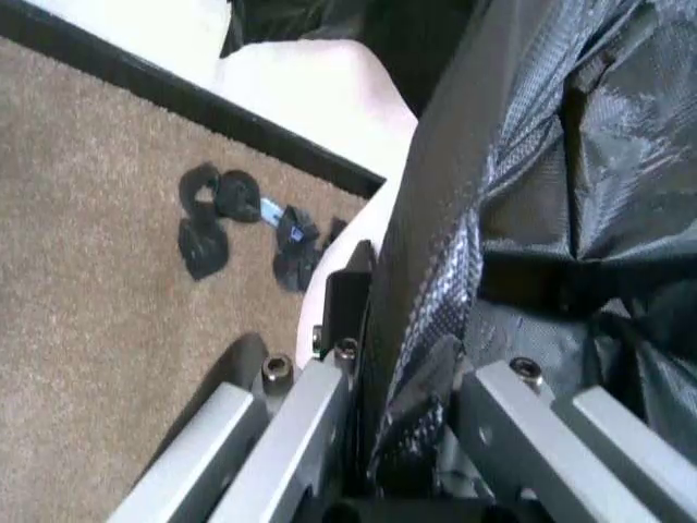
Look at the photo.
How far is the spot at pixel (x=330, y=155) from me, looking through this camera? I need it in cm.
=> I'd say 55.5 centimeters.
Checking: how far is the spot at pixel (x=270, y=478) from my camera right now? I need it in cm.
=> Maybe 6.1 centimeters.
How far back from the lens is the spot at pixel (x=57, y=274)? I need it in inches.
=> That's 14.6 inches.
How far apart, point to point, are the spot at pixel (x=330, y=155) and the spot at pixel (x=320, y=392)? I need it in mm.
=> It's about 500 millimeters.
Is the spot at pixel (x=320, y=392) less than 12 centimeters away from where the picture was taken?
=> Yes.
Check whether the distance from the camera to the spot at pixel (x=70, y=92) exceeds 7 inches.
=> Yes.
